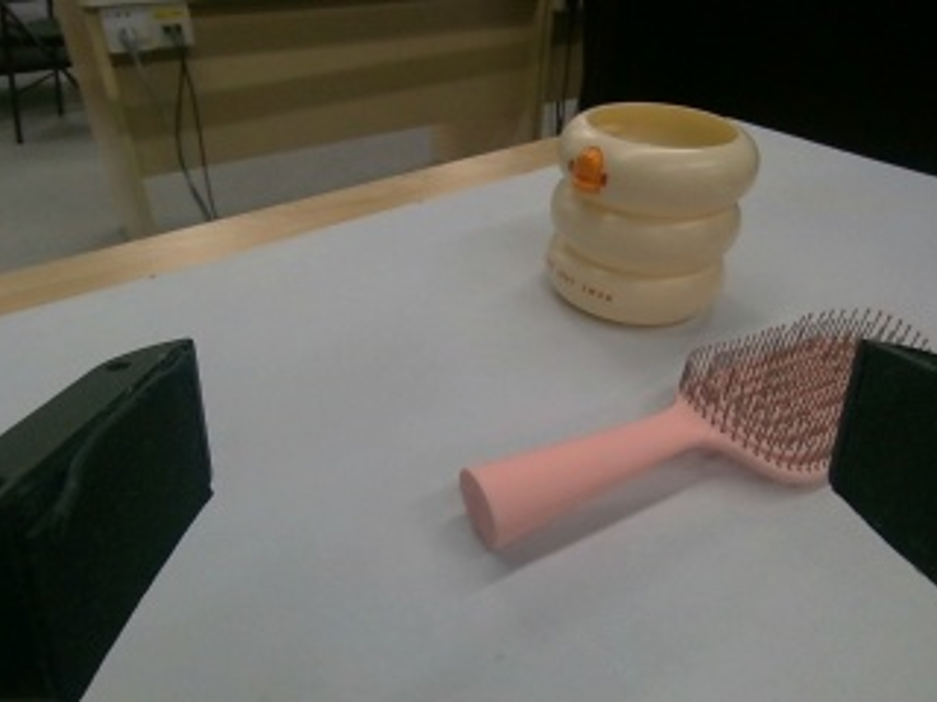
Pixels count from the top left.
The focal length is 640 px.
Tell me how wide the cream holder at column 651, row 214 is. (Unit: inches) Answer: It measures about 3.8 in.
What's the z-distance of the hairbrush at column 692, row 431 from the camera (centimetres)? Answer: 25.8 cm.
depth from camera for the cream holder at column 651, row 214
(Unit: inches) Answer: It's about 12.4 in away.
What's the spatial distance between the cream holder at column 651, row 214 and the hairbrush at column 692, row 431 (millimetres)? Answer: About 115 mm.
